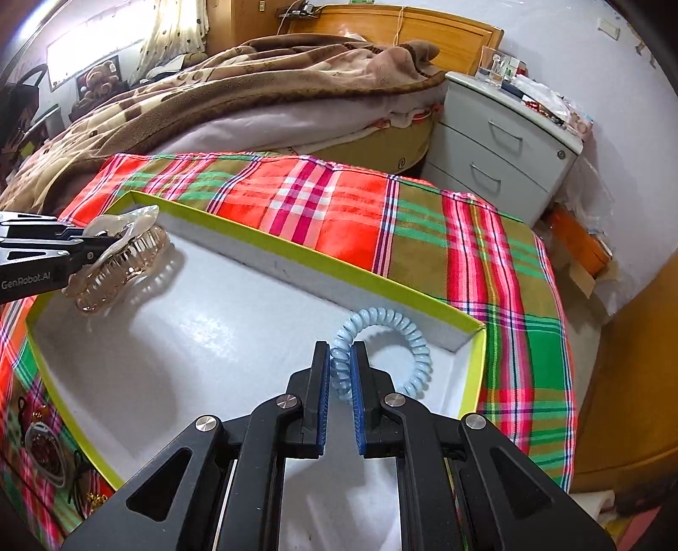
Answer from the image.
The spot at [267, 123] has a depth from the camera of 40.1 cm.
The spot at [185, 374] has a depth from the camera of 11.9 cm.
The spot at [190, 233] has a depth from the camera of 16.2 cm.
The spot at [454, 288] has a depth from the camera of 16.2 cm.
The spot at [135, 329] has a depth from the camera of 12.7 cm.
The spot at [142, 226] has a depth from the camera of 12.7 cm.
